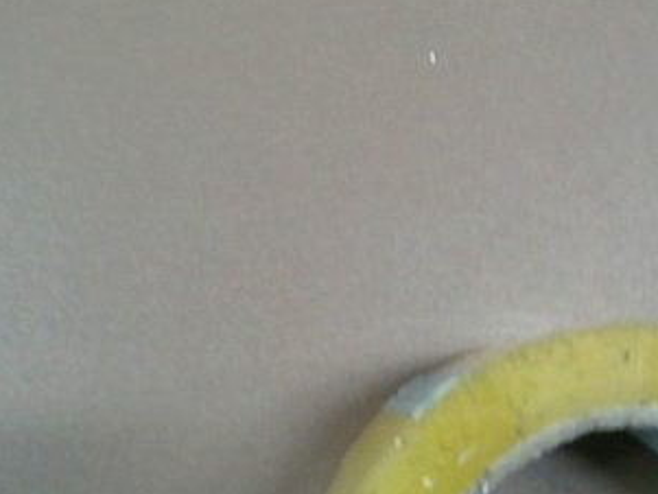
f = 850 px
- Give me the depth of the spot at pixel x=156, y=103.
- 19.0 centimetres
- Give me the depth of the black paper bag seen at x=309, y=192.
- I can't see the black paper bag here.
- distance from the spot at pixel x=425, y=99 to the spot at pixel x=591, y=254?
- 5.2 centimetres
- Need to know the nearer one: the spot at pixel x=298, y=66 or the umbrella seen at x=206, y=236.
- I don't see the umbrella anywhere in the frame.
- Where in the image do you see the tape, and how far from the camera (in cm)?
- x=626, y=379, 13.4 centimetres
